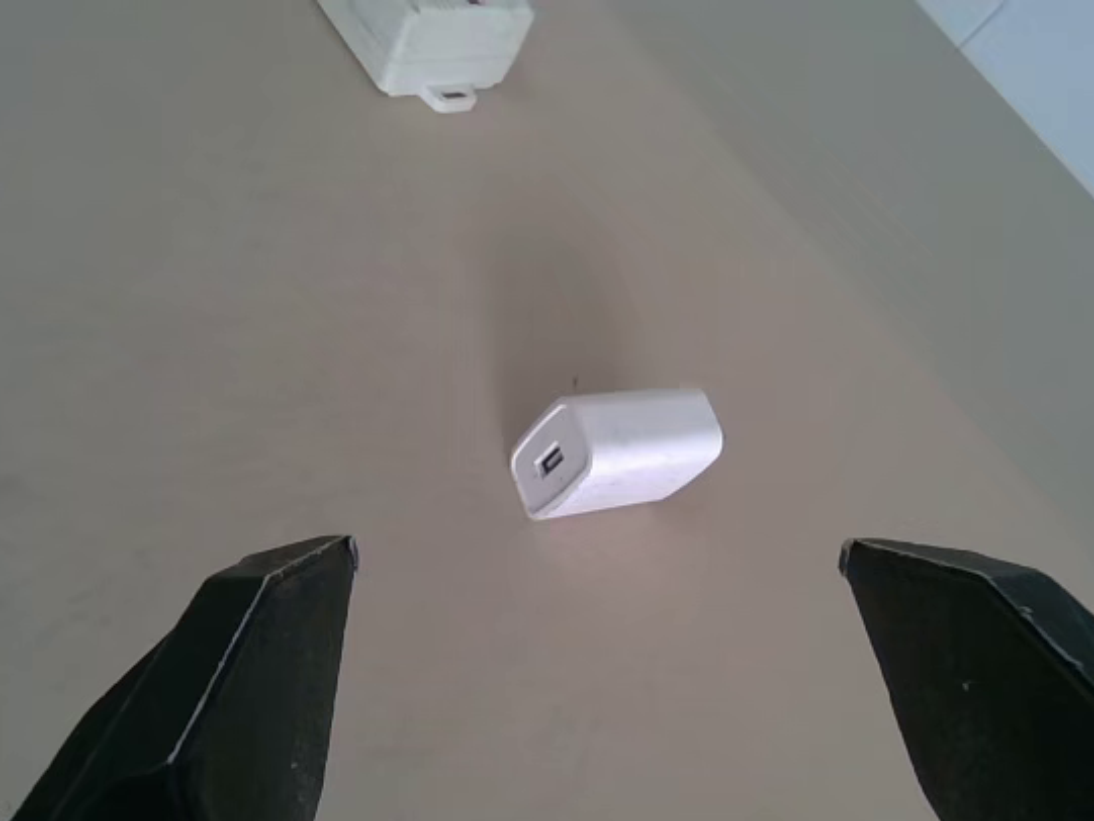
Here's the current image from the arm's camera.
The span of the small white plastic charger block at (627,445) along its longest direction is 5.9 centimetres.
The small white plastic charger block at (627,445) lies at roughly 20.8 centimetres from the camera.
